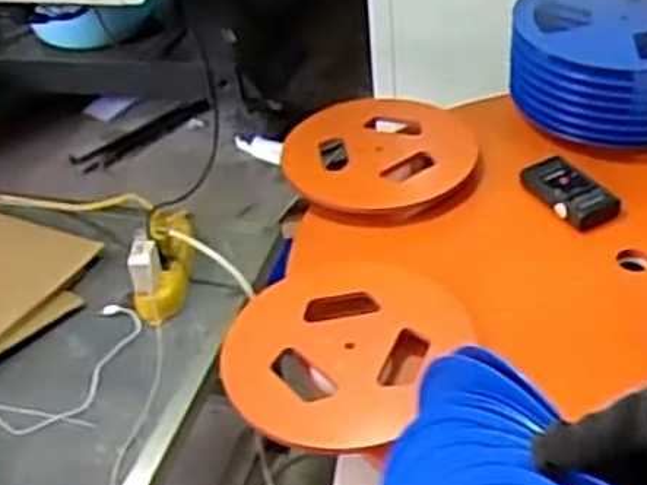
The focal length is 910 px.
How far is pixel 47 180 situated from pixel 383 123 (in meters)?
1.205

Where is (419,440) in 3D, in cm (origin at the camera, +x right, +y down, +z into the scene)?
(5.3, 10.9, 49.9)

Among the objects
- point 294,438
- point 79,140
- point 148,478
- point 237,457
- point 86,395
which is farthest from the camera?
point 79,140

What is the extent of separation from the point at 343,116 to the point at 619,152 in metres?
0.409

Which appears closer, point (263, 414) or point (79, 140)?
point (263, 414)

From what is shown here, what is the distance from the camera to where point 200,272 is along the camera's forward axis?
1.247m

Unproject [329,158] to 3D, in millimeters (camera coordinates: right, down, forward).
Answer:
(9, -118, 1287)

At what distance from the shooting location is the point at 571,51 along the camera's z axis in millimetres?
1218

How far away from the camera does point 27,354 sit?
1.164 m

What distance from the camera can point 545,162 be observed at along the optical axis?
123.9 centimetres

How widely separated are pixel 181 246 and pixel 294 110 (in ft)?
4.199

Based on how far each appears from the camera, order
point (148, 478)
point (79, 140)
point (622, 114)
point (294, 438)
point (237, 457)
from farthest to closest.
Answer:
point (79, 140), point (237, 457), point (622, 114), point (148, 478), point (294, 438)

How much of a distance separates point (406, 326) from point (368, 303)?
5.5 cm

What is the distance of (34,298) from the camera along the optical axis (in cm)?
124.7

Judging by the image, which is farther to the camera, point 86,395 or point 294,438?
point 86,395

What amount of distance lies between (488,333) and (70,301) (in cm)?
54.9

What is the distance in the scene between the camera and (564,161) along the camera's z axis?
1251mm

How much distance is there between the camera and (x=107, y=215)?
1362 mm

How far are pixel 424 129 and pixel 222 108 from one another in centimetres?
106.2

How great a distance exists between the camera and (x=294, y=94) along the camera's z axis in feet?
8.017

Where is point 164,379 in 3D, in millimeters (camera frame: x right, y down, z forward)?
(-184, 159, 1086)

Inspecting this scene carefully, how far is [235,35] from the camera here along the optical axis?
2.247 meters

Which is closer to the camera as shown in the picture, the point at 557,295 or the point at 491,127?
the point at 557,295
